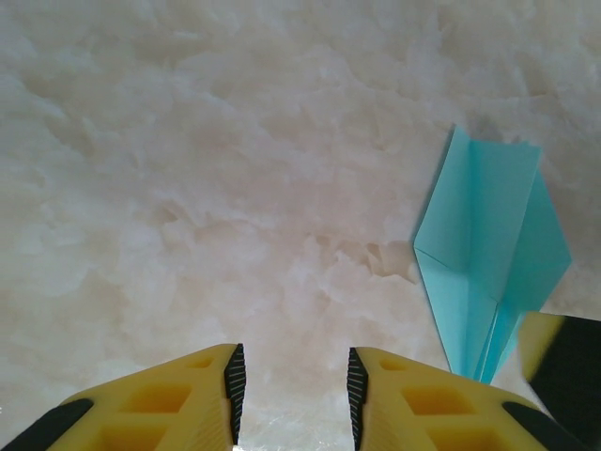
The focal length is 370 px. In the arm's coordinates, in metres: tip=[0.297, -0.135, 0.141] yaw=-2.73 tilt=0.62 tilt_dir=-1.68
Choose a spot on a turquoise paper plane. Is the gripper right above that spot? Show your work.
Turquoise paper plane: at (491, 248)
Spot straight below the gripper: (222, 301)
Gap right in the image ≈ 0.191 m
Gap up in the image ≈ 0.033 m
Image right, in the arm's axes = (cos(yaw), sin(yaw)) = (cos(-2.73), sin(-2.73)) = (-0.916, -0.400)
Image up, in the arm's axes = (-sin(yaw), cos(yaw)) = (0.400, -0.916)
Move = gap right * image right + gap up * image up = 0.191 * (-0.916, -0.400) + 0.033 * (0.400, -0.916) = (-0.162, -0.107) m
New position = tip + move = (0.297, -0.135) + (-0.162, -0.107) = (0.135, -0.242) m
Length of the move = sqrt((-0.162)^2 + (-0.107)^2) = 0.194 m
Lined up (within 0.02 m)? 0.194 >= 0.02, so no
